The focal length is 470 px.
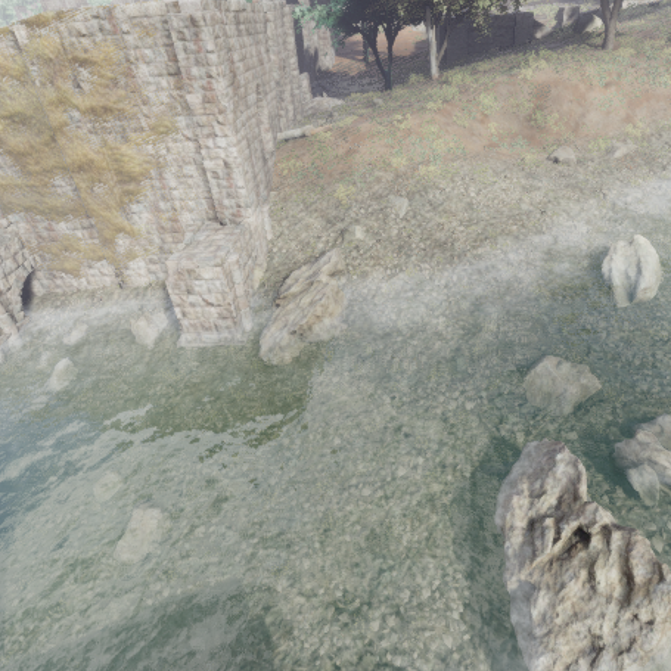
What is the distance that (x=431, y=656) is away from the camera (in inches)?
342

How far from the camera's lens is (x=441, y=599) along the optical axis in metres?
9.37

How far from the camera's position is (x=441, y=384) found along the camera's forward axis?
13.5 m

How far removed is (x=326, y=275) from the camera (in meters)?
16.9

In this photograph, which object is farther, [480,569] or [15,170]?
[15,170]

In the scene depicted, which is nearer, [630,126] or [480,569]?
[480,569]

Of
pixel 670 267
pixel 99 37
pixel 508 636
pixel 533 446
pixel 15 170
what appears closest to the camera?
pixel 508 636

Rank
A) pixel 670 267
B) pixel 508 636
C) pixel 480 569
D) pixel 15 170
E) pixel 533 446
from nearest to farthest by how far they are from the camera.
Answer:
1. pixel 508 636
2. pixel 480 569
3. pixel 533 446
4. pixel 670 267
5. pixel 15 170

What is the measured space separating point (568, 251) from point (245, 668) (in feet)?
52.0

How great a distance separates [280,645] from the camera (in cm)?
942

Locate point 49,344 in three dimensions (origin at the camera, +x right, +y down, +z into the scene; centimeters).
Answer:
(-1075, 26, 1833)

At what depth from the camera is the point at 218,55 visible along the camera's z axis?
1456cm

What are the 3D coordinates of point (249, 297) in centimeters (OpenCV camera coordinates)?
(-307, -145, 1722)

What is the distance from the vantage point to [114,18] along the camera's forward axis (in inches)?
558

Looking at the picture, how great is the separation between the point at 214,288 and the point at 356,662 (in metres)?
10.8

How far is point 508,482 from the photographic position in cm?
1009

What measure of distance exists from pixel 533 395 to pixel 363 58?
38.8 metres

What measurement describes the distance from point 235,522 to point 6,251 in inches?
561

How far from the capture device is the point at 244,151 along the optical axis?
54.8ft

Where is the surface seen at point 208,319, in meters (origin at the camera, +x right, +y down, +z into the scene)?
(-4.26, -0.61, 16.19)

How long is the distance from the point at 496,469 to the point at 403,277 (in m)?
7.97

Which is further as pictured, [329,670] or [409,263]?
[409,263]

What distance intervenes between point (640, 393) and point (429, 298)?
6736mm
